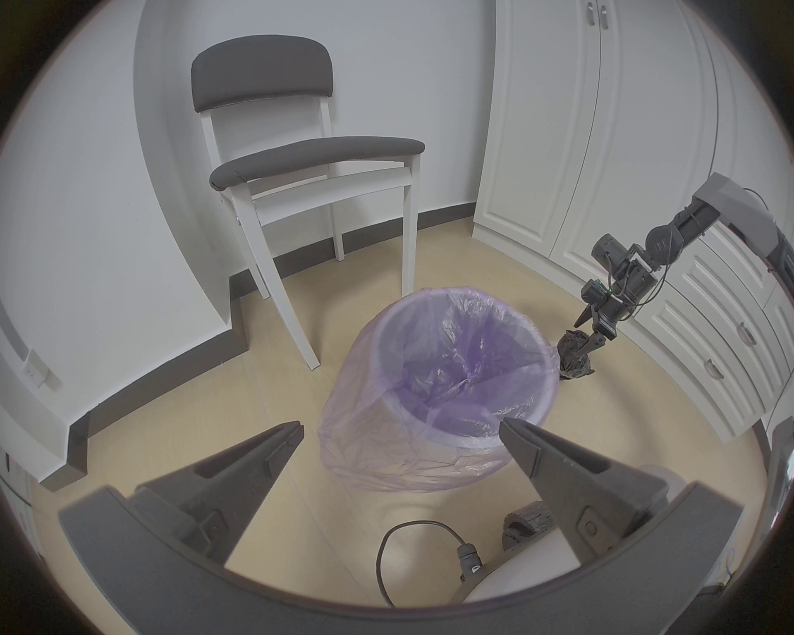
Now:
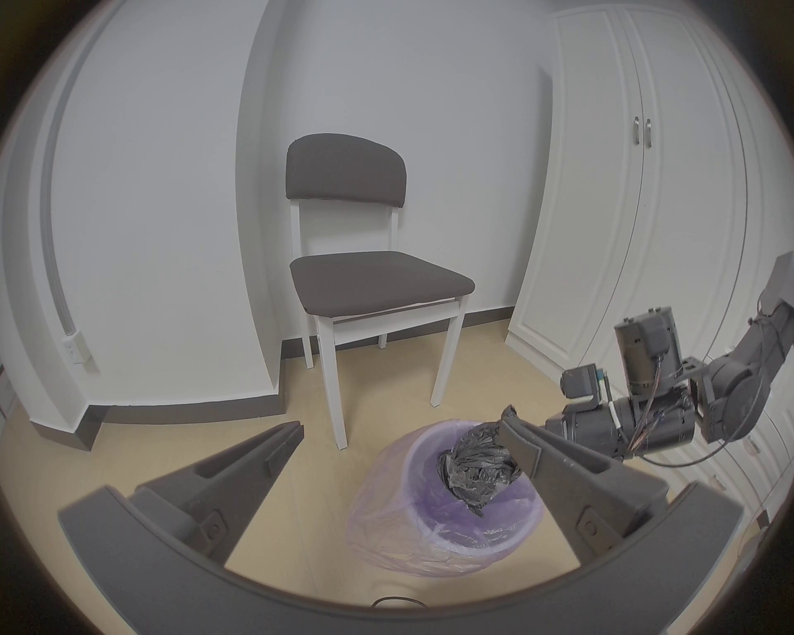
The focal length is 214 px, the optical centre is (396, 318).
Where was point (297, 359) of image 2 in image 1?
[252, 293]
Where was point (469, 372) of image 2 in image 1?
[438, 267]
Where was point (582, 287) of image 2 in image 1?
[547, 163]
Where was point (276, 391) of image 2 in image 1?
[229, 326]
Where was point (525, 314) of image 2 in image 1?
[490, 202]
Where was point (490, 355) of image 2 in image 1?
[458, 250]
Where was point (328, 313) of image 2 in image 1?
[238, 177]
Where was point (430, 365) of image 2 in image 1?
[395, 266]
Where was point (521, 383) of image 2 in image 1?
[496, 272]
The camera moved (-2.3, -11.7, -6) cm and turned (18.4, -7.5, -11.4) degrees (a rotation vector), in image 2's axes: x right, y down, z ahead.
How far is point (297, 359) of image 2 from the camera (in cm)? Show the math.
Match in image 1: (252, 293)
Lens distortion: too large to triangulate
Depth ≈ 82.4 cm
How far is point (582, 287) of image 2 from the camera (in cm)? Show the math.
Match in image 1: (547, 163)
Lens distortion: too large to triangulate
Depth ≈ 65.3 cm
